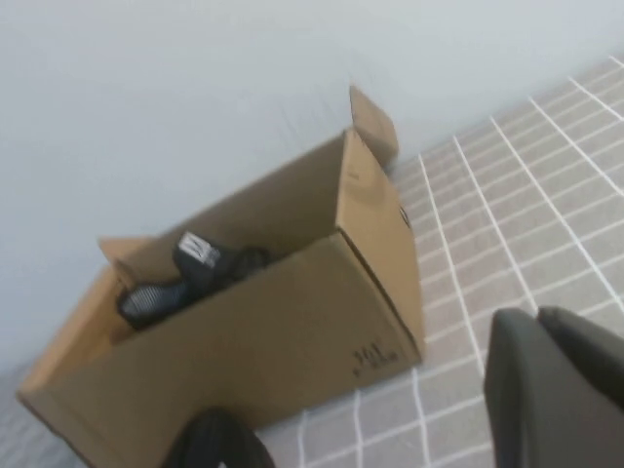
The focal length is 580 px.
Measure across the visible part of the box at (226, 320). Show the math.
Real span ≈ 36.0 cm
Endpoints: (49, 425), (402, 217)
Apparent span = √((402 - 49)² + (425 - 217)²) = 410 px
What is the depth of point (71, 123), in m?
0.78
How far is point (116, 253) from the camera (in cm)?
67.0
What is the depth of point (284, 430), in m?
0.47
